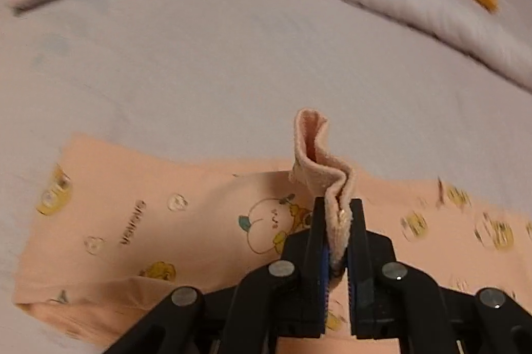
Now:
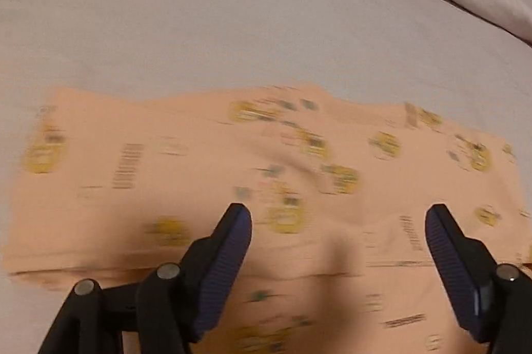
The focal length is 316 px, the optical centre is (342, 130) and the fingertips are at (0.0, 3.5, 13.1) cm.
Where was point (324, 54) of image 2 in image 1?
[361, 123]
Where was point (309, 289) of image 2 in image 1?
out of view
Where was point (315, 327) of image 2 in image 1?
out of view
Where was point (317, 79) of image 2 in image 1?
[353, 152]
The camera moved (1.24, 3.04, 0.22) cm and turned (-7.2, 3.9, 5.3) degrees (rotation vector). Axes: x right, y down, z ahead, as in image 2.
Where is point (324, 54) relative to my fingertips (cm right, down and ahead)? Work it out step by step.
Same point in image 1: (361, 123)
Lens distortion: too large to triangulate
Depth ≈ 31.6 cm
Right of the camera ≈ -1.8 cm
Down from the camera ≈ -7.9 cm
Offset = (right, down, depth) - fingertips = (-1.8, -7.9, 31.6) - (0.0, 3.5, 13.1) = (-1.8, -11.4, 18.5) cm
Between the fingers? no
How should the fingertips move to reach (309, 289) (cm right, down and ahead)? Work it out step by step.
Same point in image 1: out of view, so can't triangulate
Depth ≈ 17.6 cm
Right of the camera ≈ -2.1 cm
Down from the camera ≈ 9.8 cm
Offset = (right, down, depth) - fingertips = (-2.1, 9.8, 17.6) - (0.0, 3.5, 13.1) = (-2.1, 6.3, 4.5) cm
Between the fingers? no
